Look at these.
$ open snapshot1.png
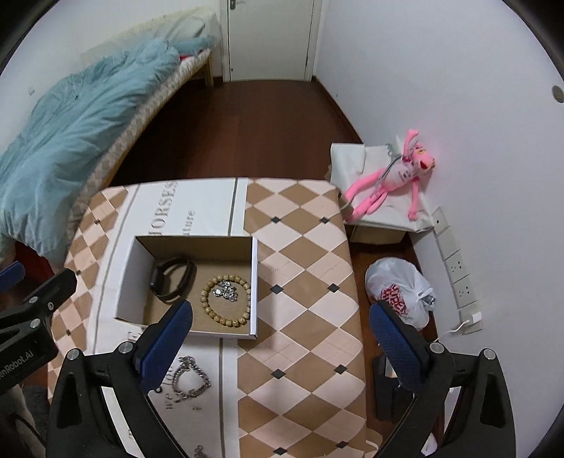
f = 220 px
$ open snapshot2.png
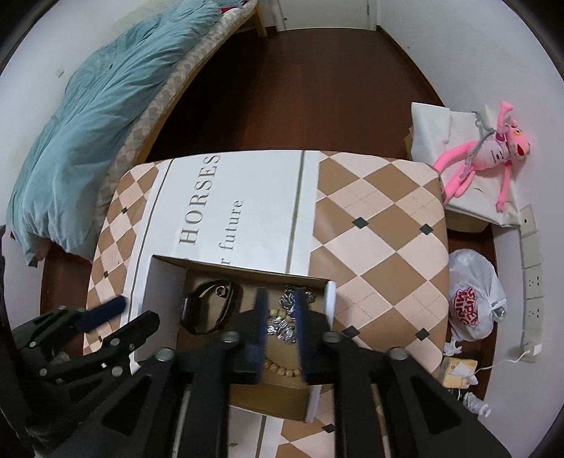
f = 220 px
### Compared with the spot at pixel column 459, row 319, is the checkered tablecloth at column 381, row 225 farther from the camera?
Nope.

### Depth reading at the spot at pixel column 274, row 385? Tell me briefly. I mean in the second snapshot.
Approximately 199 mm.

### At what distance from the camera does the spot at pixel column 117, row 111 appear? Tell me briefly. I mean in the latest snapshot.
It's about 343 mm away.

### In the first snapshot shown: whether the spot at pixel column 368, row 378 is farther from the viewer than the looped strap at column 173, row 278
Yep.

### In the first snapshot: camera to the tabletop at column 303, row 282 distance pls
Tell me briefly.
Around 314 mm.

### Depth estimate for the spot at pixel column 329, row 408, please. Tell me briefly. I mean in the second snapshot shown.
Maybe 180 mm.

